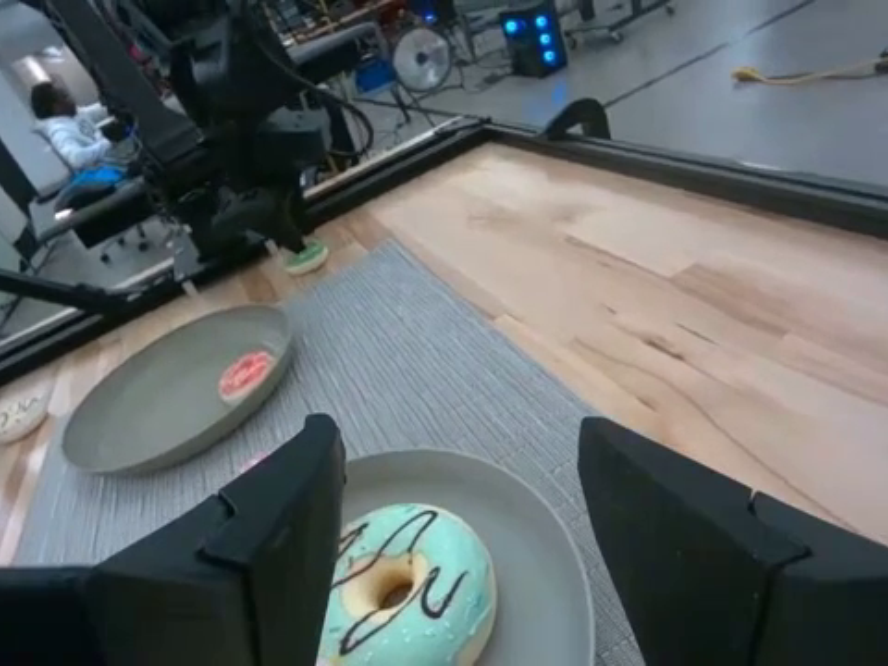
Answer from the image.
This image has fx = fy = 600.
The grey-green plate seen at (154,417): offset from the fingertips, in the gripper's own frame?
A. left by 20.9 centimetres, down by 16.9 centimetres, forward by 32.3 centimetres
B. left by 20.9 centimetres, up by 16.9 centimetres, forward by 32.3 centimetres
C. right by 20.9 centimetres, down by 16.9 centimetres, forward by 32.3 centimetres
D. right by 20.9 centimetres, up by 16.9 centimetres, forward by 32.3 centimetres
A
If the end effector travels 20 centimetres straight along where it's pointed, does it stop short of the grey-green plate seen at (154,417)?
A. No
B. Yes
B
